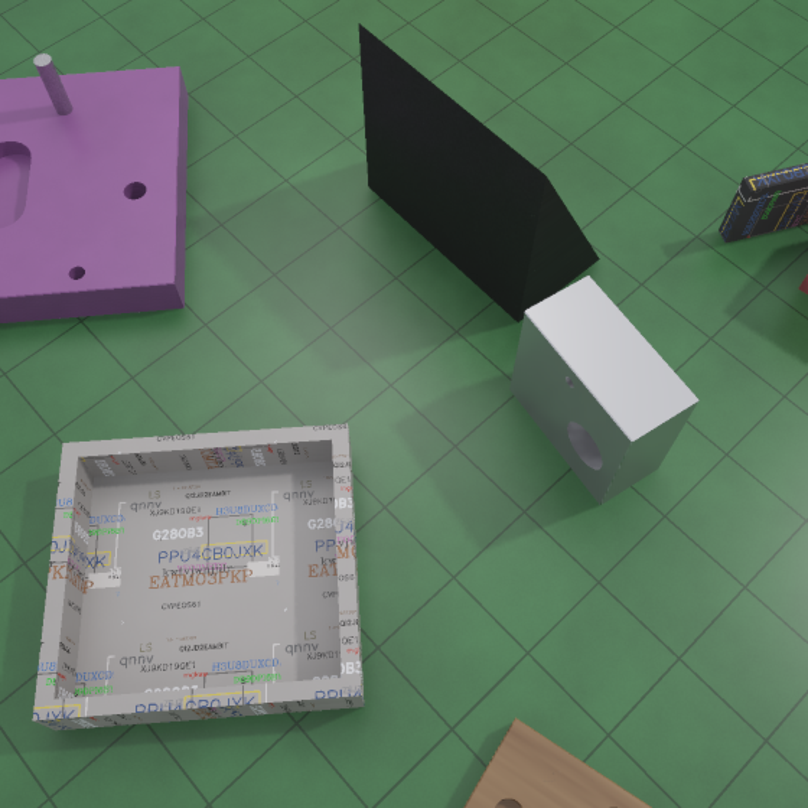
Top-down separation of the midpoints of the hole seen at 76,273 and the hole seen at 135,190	55 mm
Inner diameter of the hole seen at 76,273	8 mm
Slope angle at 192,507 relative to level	0 deg
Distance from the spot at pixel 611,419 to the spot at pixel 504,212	105 mm
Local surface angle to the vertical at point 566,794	90 deg
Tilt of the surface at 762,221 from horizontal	90 deg
